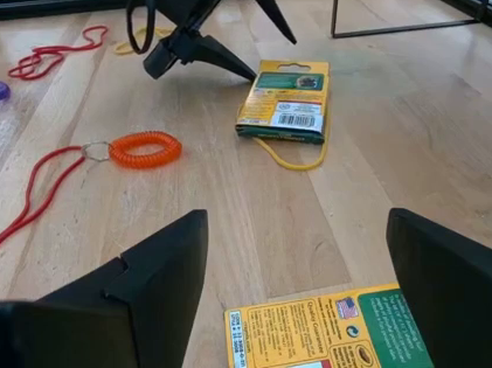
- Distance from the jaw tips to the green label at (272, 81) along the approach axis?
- Something like 275 millimetres.
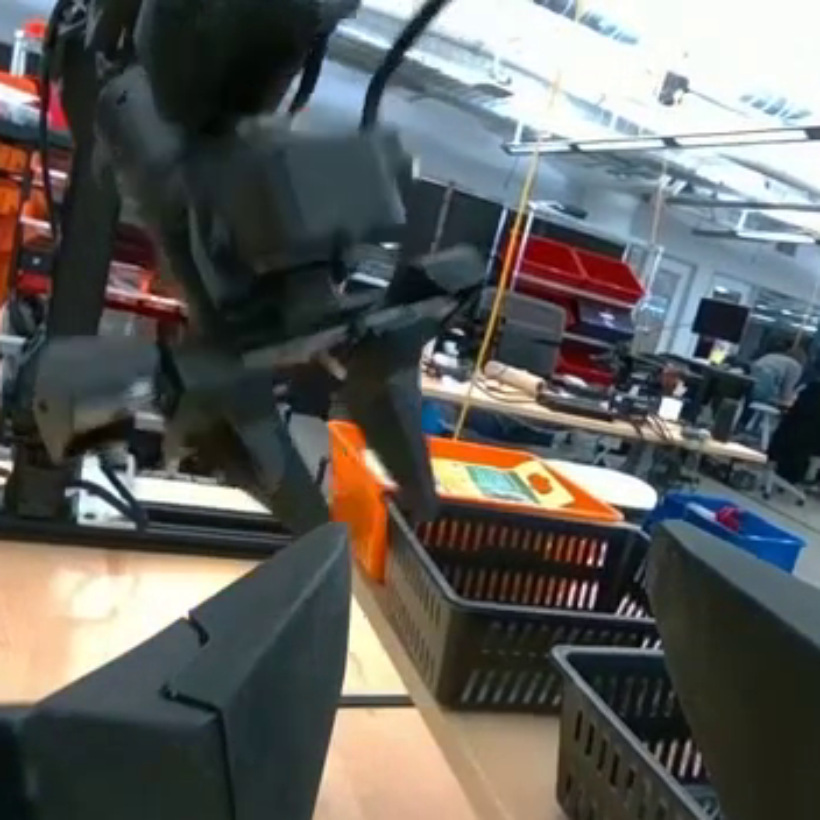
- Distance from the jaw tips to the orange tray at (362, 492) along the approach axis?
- Something like 270 millimetres.
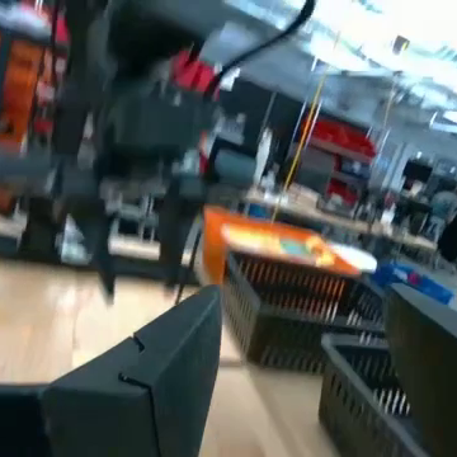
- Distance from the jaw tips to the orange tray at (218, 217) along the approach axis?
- Something like 350 millimetres.
